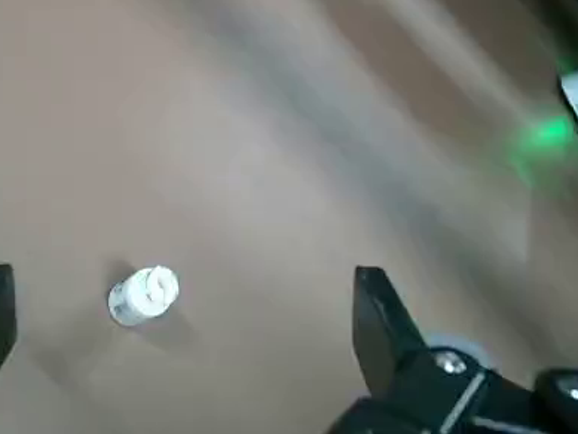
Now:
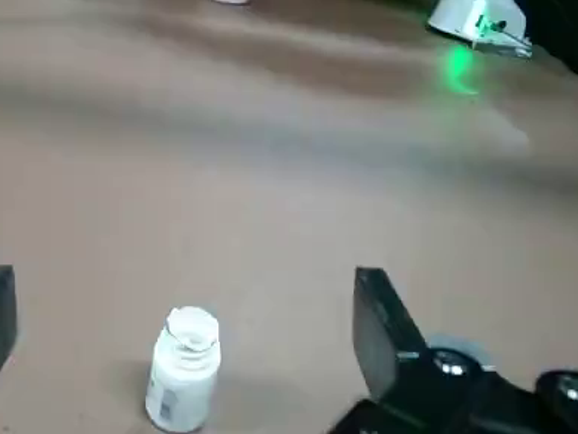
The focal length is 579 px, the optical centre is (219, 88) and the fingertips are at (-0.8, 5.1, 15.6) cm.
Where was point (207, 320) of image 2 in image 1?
[173, 282]
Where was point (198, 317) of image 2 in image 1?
[166, 277]
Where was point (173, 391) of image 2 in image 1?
[128, 305]
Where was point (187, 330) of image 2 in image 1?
[154, 287]
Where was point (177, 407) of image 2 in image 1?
[126, 313]
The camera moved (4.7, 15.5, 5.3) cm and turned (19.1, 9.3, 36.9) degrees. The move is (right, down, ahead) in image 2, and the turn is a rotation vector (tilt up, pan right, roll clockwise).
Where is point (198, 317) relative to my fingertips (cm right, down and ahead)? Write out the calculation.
In image 1: (166, 277)
Lens distortion: small
With the camera's turn undone = (166, 277) rotated by (-19.1, -9.3, -36.9) degrees = (276, 542)
Shift in y = 542 − 317 = 225 px
Pixels from centre = 542 − 88 = 454 px
Depth = (focal length × move down − pixels from centre × move ahead) ÷ shift = (579 × 15.5 − 454 × 5.3) ÷ 225 = (8974.5 − 2406.2) ÷ 225 = 6568.3 ÷ 225 = 29.2 cm
Right of the camera = (x − centre x) × depth ÷ focal length = (198 − 219) × 29.2 ÷ 579 = -1.1 cm
Down from the camera = (y − centre y) × depth ÷ focal length = (317 − 88) × 29.2 ÷ 579 = 11.5 cm
From the fingertips = (right, down, depth) − fingertips = (-1.1, 11.5, 29.2) − (-0.8, 5.1, 15.6) = (-0.3, 6.4, 13.6) cm
Between the fingers? no
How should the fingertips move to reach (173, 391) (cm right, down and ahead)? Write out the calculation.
In image 1: (128, 305)
Lens distortion: small
With the camera's turn undone = (128, 305) rotated by (-19.1, -9.3, -36.9) degrees = (262, 611)
Shift in y = 611 − 391 = 220 px
Pixels from centre = 611 − 88 = 523 px
Depth = (focal length × move down − pixels from centre × move ahead) ÷ shift = (579 × 15.5 − 523 × 5.3) ÷ 220 = (8974.5 − 2771.9) ÷ 220 = 6202.6 ÷ 220 = 28.2 cm
Right of the camera ≈ -2.3 cm
Down from the camera ≈ 14.9 cm
From the fingertips = (right, down, depth) − fingertips = (-2.3, 14.9, 28.2) − (-0.8, 5.1, 15.6) = (-1.5, 9.8, 12.6) cm
Between the fingers? no
